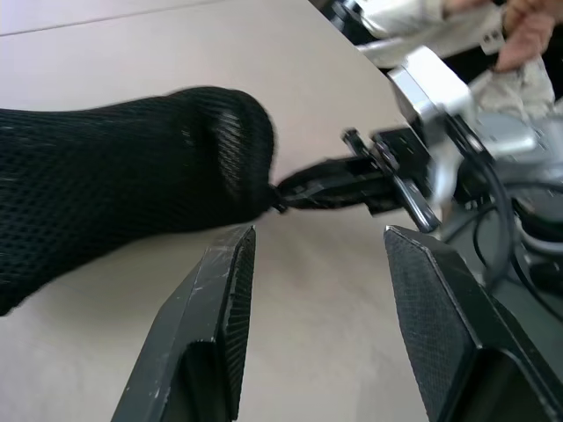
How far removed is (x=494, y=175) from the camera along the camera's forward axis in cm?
18.5

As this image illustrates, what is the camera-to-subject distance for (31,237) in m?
0.139

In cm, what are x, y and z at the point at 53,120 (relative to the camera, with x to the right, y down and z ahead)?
(-10.5, -4.2, 15.7)

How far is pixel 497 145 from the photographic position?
0.220m

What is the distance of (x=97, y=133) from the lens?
16.2 cm

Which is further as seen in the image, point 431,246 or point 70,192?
point 70,192

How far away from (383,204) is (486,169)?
0.066 metres

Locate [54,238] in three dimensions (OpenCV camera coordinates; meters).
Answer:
(-0.096, 0.011, 0.145)

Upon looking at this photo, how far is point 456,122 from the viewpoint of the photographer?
0.619 feet

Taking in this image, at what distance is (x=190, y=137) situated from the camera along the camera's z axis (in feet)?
0.621

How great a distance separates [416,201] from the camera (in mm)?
205

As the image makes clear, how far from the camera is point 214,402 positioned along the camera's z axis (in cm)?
6.5

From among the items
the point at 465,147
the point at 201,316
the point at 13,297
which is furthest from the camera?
the point at 465,147

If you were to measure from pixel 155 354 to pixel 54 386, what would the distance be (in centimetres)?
12.3

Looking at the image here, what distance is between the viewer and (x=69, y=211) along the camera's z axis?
148 mm

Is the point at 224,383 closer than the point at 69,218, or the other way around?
the point at 224,383

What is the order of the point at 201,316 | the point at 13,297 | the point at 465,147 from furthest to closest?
the point at 465,147
the point at 13,297
the point at 201,316

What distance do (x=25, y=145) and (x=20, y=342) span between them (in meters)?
0.084

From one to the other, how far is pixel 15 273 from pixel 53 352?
0.130ft

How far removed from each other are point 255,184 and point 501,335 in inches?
6.30

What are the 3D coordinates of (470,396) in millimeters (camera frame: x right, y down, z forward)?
(34, 34, 62)

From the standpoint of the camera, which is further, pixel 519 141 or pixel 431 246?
pixel 519 141

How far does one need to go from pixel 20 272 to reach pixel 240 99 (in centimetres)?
13.2
